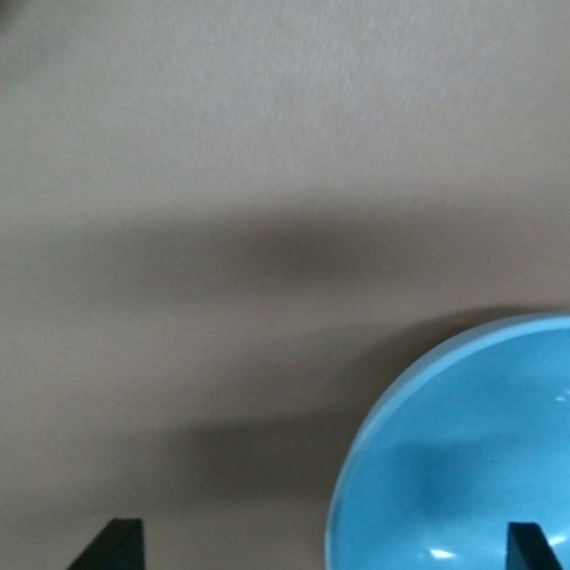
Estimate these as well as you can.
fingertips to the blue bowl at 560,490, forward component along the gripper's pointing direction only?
65 mm.

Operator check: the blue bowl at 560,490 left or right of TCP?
Right.

